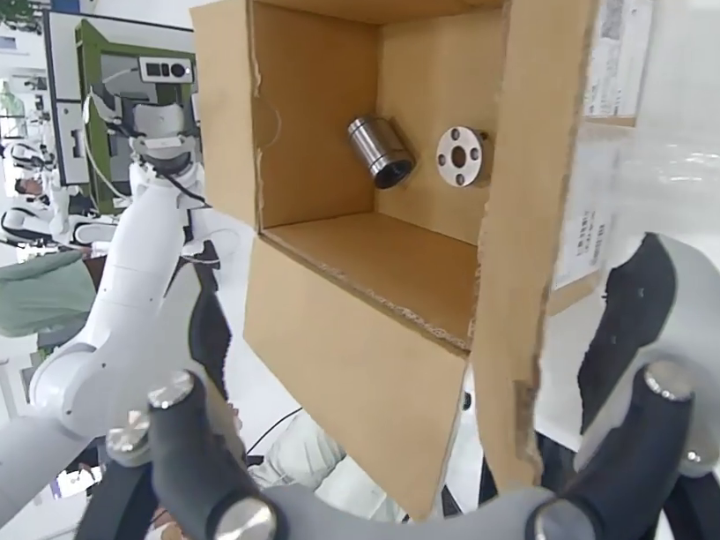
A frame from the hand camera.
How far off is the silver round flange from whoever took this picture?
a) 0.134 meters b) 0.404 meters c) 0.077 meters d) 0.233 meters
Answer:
b
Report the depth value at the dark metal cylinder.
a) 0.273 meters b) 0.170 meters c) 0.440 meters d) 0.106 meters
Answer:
c
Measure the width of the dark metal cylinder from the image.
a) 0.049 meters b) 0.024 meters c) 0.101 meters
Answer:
a
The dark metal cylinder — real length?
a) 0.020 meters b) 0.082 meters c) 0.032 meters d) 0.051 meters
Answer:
b
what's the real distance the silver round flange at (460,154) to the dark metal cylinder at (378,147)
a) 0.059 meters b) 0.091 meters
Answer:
b
